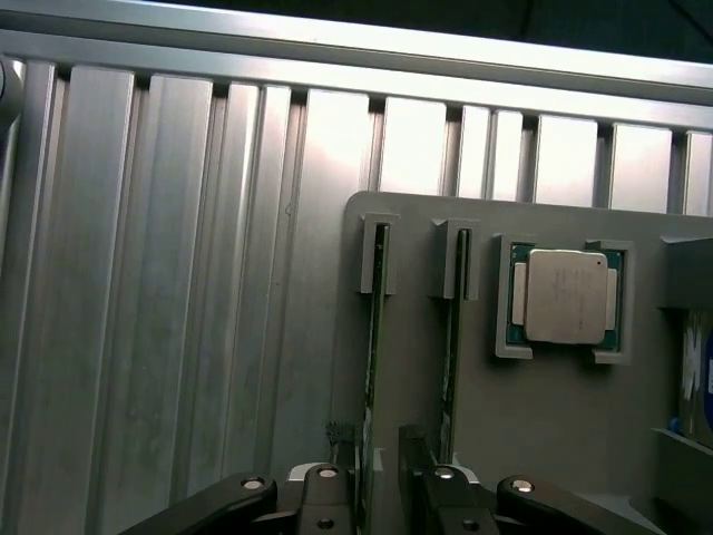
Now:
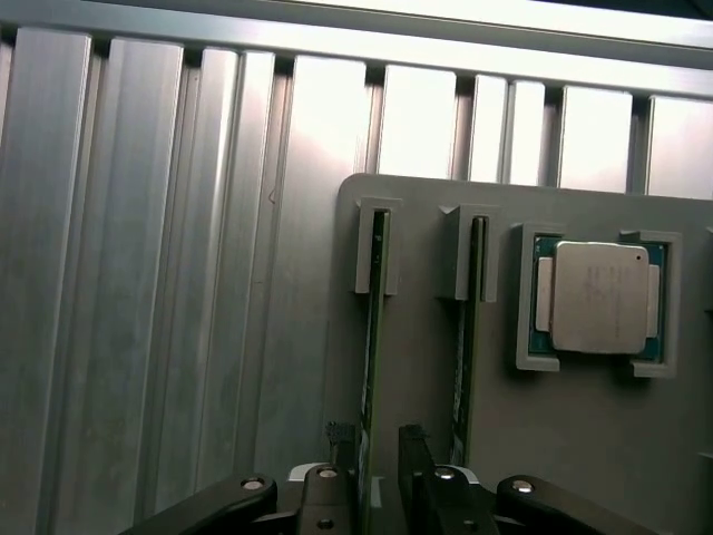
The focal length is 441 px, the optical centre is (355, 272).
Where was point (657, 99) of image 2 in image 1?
[619, 126]
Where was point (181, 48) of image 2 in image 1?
[210, 83]
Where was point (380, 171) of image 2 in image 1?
[381, 187]
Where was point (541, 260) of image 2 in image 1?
[517, 265]
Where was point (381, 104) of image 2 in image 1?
[382, 129]
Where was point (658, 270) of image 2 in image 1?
[616, 273]
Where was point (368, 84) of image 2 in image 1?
[370, 112]
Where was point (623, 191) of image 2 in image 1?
[589, 205]
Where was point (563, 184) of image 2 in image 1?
[537, 197]
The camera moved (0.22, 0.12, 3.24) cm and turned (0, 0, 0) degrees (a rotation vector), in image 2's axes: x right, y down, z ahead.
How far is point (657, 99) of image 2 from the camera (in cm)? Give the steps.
Same point in image 1: (619, 126)
Lens distortion: small
With the camera's turn undone = (619, 126) rotated by (0, 0, 0) degrees = (619, 126)
Shift in x = 619 − 657 = -38 px
Pixels from centre = 619 − 355 = 264 px
Depth = (focal length × move right − pixels from centre × move ahead) ÷ shift = (441 × 0.22 − 264 × 3.24) ÷ (-38) = (97.02 − 855.36) ÷ (-38) = -758.34 ÷ (-38) = 20.0 cm
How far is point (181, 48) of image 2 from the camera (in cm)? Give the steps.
Same point in image 1: (210, 83)
Lens distortion: small
With the camera's turn undone = (210, 83) rotated by (0, 0, 0) degrees = (210, 83)
Shift in y = 83 − 48 = 35 px
Pixels from centre = 83 − 272 = -189 px
Depth = (focal length × move down − pixels from centre × move ahead) ÷ shift = (441 × 0.12 − (-189) × 3.24) ÷ 35 = (52.92 − (-612.36)) ÷ 35 = 665.28 ÷ 35 = 19.0 cm
